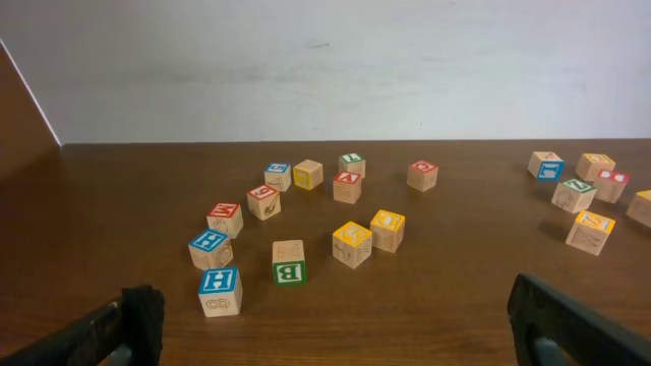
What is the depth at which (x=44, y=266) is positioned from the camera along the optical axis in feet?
1.134

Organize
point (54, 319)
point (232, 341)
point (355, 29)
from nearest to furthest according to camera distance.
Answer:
point (232, 341)
point (54, 319)
point (355, 29)

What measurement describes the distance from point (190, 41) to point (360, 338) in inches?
20.30

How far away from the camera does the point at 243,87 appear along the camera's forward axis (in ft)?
1.893

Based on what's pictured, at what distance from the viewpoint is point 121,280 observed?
1.074 feet

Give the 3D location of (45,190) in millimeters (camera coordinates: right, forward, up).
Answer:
(-413, 481, -10)

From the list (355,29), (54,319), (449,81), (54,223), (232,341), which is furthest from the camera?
(449,81)

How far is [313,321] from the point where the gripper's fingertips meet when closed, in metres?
0.205

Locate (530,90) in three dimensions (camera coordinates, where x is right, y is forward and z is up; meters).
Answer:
(0.359, 0.575, 0.163)

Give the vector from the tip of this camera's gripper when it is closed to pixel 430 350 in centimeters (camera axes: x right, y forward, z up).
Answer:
(8.3, 16.2, -9.7)

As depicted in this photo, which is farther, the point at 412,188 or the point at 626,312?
the point at 412,188

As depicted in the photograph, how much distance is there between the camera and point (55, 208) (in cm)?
44.0

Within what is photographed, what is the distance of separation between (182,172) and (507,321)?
471 mm

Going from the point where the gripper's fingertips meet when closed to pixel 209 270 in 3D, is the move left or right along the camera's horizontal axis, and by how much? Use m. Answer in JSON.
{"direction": "left", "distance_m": 0.103}

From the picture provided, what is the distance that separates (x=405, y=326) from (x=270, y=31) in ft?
1.555

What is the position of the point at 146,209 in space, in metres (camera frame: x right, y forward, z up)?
(-0.236, 0.432, -0.035)

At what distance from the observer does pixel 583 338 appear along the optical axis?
0.218 ft

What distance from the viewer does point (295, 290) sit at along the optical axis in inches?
12.25

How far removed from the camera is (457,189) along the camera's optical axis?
458mm

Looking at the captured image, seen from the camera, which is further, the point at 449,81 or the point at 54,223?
the point at 449,81

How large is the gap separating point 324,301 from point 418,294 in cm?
8.7

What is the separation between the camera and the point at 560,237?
36.8cm

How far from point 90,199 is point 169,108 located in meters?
0.216

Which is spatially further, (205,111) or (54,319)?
(205,111)

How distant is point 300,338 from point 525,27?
0.568m

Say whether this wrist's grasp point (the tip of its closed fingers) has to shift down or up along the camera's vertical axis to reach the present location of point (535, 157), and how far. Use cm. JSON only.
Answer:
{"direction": "up", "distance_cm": 7.3}

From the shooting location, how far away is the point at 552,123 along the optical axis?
604 mm
